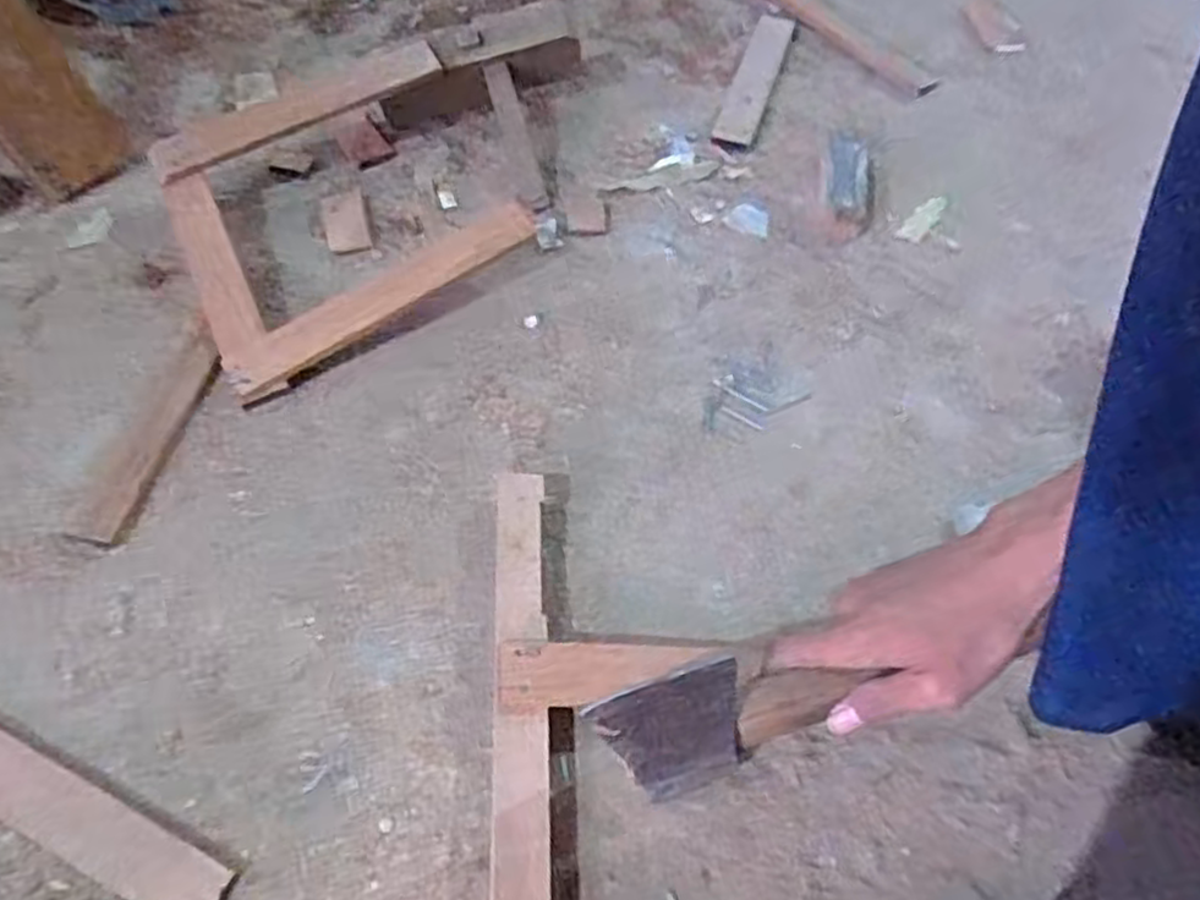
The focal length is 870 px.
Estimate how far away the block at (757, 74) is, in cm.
87.4
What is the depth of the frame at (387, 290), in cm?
70.9
